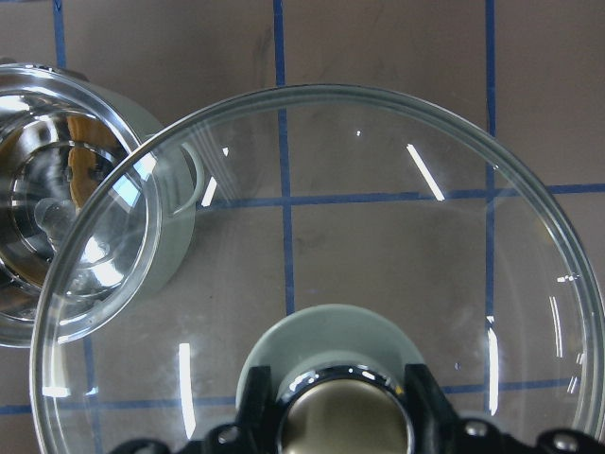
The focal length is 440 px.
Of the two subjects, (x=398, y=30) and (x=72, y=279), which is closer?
(x=72, y=279)

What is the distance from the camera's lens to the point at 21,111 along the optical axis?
0.408 m

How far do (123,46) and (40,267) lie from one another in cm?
25.5

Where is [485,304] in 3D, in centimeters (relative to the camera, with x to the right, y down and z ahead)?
(19.5, 8.8, 48.0)

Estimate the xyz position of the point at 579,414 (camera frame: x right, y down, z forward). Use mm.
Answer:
(118, 83, 188)

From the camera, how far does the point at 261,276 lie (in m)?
0.448

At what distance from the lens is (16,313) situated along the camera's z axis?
1.348ft

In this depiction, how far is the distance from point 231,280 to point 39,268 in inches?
7.95

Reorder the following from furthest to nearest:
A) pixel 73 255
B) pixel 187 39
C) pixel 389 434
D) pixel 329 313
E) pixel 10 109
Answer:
pixel 187 39 > pixel 10 109 > pixel 73 255 > pixel 329 313 > pixel 389 434

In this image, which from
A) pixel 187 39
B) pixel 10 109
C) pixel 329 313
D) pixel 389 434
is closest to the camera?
pixel 389 434

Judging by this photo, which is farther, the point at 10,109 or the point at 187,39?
the point at 187,39

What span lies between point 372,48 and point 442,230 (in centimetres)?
21.7

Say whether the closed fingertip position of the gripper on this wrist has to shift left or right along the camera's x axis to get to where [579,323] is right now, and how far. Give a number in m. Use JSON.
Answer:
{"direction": "right", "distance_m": 0.109}

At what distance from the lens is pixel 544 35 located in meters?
0.493

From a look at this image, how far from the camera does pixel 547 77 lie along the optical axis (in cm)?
49.8

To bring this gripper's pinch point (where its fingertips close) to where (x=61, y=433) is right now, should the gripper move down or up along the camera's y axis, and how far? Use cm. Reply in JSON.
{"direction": "down", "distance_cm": 3.1}

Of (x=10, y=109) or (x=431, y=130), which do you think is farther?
(x=10, y=109)

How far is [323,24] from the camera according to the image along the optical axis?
0.486 meters

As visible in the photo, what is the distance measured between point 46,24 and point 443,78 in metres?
0.446

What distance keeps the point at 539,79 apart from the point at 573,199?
144mm

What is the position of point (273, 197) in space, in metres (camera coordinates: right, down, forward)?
(-0.037, -0.029, 0.469)

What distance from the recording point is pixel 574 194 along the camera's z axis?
512 mm

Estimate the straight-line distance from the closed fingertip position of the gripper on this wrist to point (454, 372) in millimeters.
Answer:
371

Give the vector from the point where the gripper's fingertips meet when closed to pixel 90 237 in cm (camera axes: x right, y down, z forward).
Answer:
(-10.3, -5.4, 2.5)

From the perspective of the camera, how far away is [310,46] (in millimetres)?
489

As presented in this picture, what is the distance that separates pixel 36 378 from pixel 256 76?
0.390 meters

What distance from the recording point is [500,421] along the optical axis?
426mm
